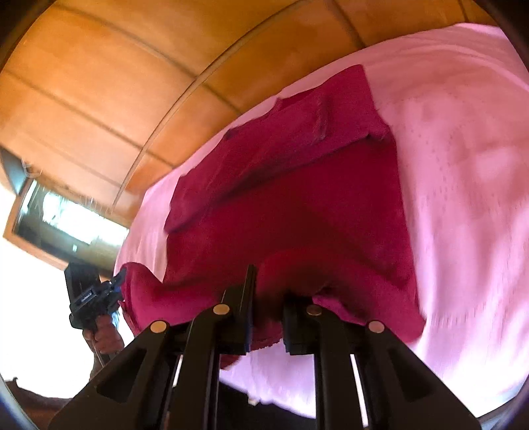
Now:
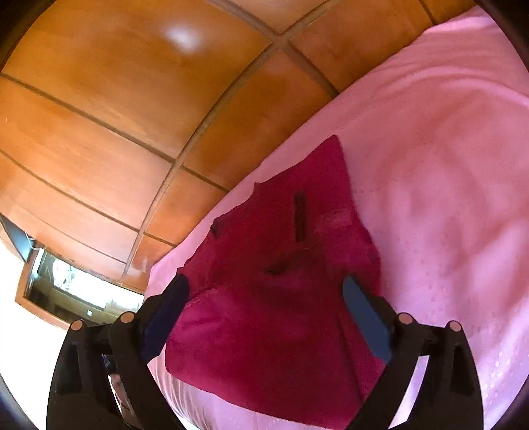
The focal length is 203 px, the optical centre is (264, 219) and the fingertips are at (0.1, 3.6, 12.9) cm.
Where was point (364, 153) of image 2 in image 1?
[384, 83]
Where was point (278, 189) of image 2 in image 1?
[303, 98]
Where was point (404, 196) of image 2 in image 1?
[418, 109]
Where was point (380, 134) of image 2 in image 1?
[400, 75]
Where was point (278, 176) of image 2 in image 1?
[303, 92]
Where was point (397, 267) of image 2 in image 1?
[410, 149]
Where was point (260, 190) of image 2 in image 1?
[283, 103]
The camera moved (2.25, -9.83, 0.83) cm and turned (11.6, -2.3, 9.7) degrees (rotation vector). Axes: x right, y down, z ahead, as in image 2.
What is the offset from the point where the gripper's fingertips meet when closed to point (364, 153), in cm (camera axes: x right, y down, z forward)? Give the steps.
Same point in image 1: (384, 83)
Lens distortion: too large to triangulate
Estimated depth ≈ 24.0 cm
Right of the camera ≈ 13.5 cm
Down from the camera ≈ -8.9 cm
Offset = (right, down, depth) - fingertips = (13.5, -8.9, 24.0) - (0.1, 3.6, 12.9) = (13.4, -12.5, 11.1) cm
Between the fingers? no
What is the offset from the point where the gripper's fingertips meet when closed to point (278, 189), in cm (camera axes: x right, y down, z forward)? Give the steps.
Same point in image 1: (303, 98)
Lens distortion: too large to triangulate
Estimated depth ≈ 33.0 cm
Right of the camera = (x - centre x) * depth / focal length = (278 - 264) * 33.0 / 203 = 2.3 cm
Down from the camera = (y - centre y) * depth / focal length = (189 - 219) * 33.0 / 203 = -4.9 cm
Offset = (right, down, depth) - fingertips = (2.3, -4.9, 33.0) - (0.1, 3.6, 12.9) = (2.2, -8.5, 20.1) cm
Between the fingers? no
